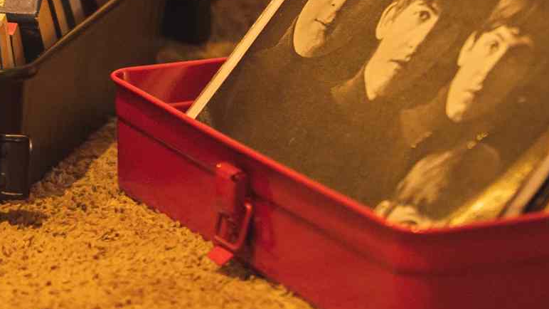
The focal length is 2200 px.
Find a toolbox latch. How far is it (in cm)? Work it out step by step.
Location: (230, 212)
Edges: (227, 260), (232, 164)
Size in pixels = √((232 - 227)² + (260 - 164)²) = 96 px
Real size ≈ 6.0 cm
Depth = focal length × real size / size in pixels = 2200 × 6.0 / 96 = 137.5 cm
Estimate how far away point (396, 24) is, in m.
1.389
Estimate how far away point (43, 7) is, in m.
1.491
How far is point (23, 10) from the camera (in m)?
1.475
